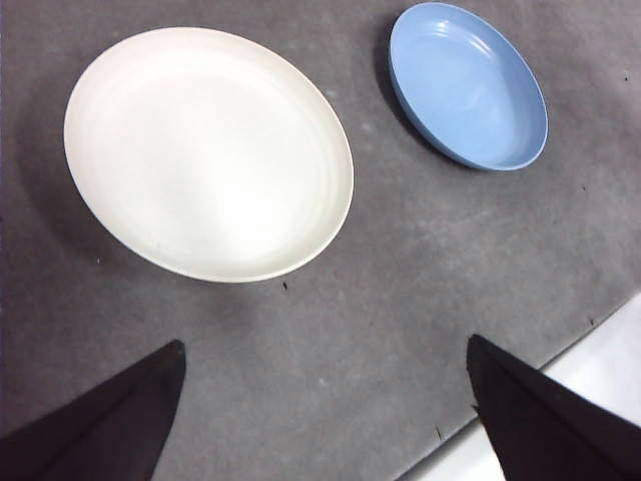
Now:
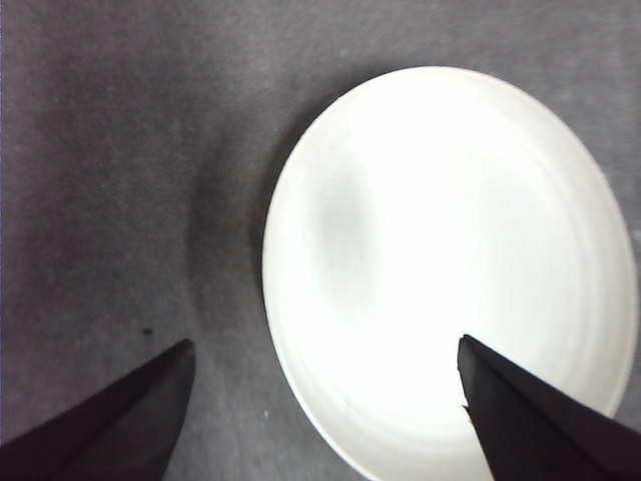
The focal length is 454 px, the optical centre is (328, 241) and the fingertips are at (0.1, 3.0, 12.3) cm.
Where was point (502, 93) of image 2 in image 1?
[238, 44]
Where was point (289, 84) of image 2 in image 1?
[78, 58]
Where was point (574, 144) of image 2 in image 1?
[296, 72]
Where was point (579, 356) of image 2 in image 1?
[328, 199]
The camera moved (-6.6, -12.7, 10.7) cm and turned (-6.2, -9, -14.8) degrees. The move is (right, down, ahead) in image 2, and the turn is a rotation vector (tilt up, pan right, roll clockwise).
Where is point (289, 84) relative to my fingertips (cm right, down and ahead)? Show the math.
Same point in image 1: (78, 58)
Lens distortion: small
Without the rotation = (78, 58) rotated by (6.2, 9, 14.8) degrees = (212, -37)
Parallax in y = -37 − 84 = -121 px
Pixels from centre = -37 − 241 = -278 px
Depth = (focal length × move down − pixels from centre × move ahead) ÷ parallax = (454 × (-12.7) − (-278) × 10.7) ÷ (-121) = (-5765.8 − (-2974.6)) ÷ (-121) = -2791.2 ÷ (-121) = 23.1 cm
Right of the camera = (x − centre x) × depth ÷ focal length = (289 − 328) × 23.1 ÷ 454 = -2.0 cm
Down from the camera = (y − centre y) × depth ÷ focal length = (84 − 241) × 23.1 ÷ 454 = -8.0 cm
Offset = (right, down, depth) − fingertips = (-2.0, -8.0, 23.1) − (0.1, 3.0, 12.3) = (-2.1, -11.0, 10.8) cm
Would the fingertips close on that exact spot? no
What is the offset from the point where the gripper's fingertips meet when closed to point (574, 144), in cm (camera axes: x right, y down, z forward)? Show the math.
Same point in image 1: (296, 72)
Lens distortion: small
Without the rotation = (296, 72) rotated by (6.2, 9, 14.8) degrees = (420, 19)
Parallax in x = 420 − 574 = -154 px
Pixels from centre = 420 − 328 = 92 px
Depth = (focal length × move right − pixels from centre × move ahead) ÷ parallax = (454 × (-6.6) − 92 × 10.7) ÷ (-154) = (-2996.4 − 984.4) ÷ (-154) = -3980.8 ÷ (-154) = 25.8 cm
Right of the camera = (x − centre x) × depth ÷ focal length = (574 − 328) × 25.8 ÷ 454 = 14.0 cm
Down from the camera = (y − centre y) × depth ÷ focal length = (144 − 241) × 25.8 ÷ 454 = -5.5 cm
Offset = (right, down, depth) − fingertips = (14.0, -5.5, 25.8) − (0.1, 3.0, 12.3) = (13.9, -8.5, 13.5) cm
Would the fingertips close on that exact spot? no
